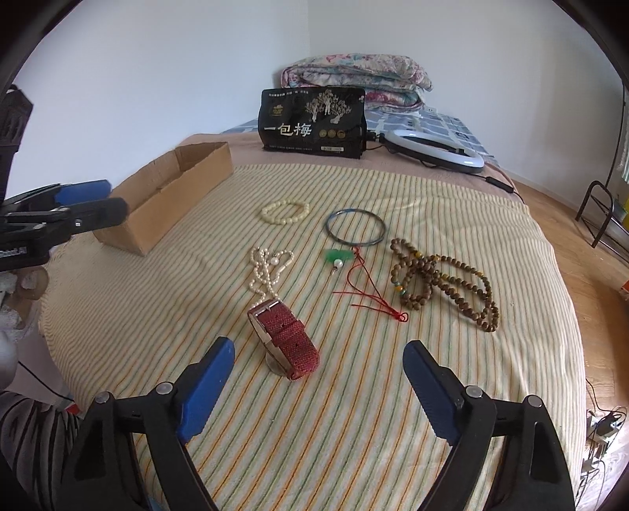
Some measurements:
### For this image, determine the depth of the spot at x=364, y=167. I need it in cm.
41.1

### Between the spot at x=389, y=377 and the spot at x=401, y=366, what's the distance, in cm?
1.3

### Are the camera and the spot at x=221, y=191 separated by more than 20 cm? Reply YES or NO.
YES

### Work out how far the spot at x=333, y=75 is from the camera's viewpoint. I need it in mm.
892

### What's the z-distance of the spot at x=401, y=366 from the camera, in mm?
164

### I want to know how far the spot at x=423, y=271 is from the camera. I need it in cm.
21.8

